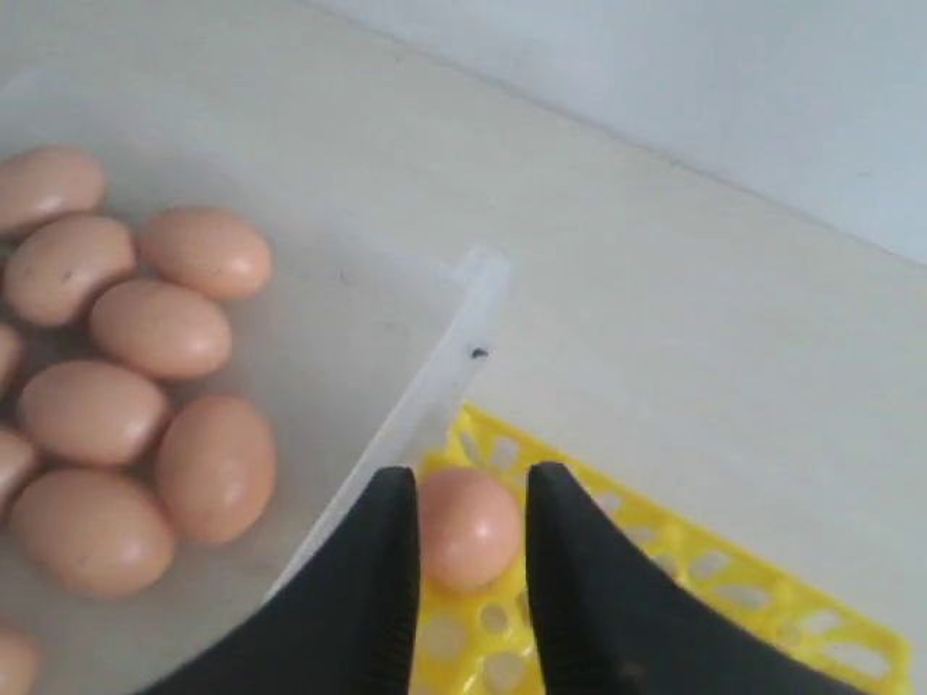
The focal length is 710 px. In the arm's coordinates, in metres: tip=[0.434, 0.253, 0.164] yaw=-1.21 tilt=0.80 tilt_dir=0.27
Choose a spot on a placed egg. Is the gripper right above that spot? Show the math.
Placed egg: pixel (467, 524)
Spot straight below the gripper: (407, 598)
Gap right in the image ≈ 0.015 m
Gap up in the image ≈ 0.019 m
Image right, in the arm's axes = (cos(yaw), sin(yaw)) = (cos(-1.21), sin(-1.21)) = (0.353, -0.936)
Image up, in the arm's axes = (-sin(yaw), cos(yaw)) = (0.936, 0.353)
Move = gap right * image right + gap up * image up = 0.015 * (0.353, -0.936) + 0.019 * (0.936, 0.353) = (0.023, -0.007) m
Goal = tip + move = (0.434, 0.253) + (0.023, -0.007) = (0.457, 0.246) m
Distance to move = sqrt(0.023^2 + (-0.007)^2) = 0.024 m
Lined up (within 0.02 m)? 0.024 >= 0.02, so no
